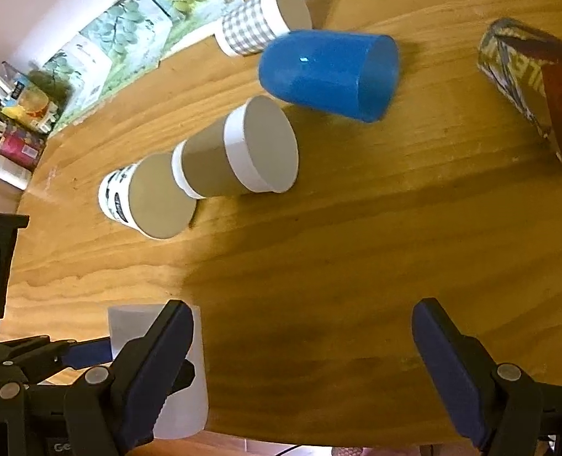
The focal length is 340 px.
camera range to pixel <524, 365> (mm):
152
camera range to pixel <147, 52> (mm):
468
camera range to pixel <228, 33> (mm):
301
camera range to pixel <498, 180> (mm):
192
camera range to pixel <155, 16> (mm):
448
